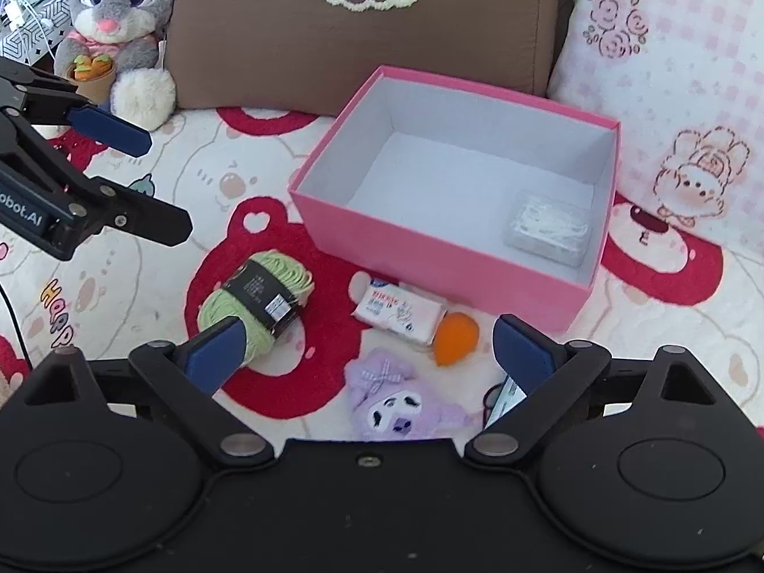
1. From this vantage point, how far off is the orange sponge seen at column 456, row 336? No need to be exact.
It's about 37 cm away.
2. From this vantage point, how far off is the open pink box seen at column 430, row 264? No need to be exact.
It's about 37 cm away.
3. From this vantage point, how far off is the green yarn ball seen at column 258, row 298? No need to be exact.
It's about 38 cm away.
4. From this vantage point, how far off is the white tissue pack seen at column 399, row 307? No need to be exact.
It's about 41 cm away.
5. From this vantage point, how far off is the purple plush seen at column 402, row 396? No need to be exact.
It's about 34 cm away.
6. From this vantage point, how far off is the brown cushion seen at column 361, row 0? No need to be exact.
It's about 45 cm away.
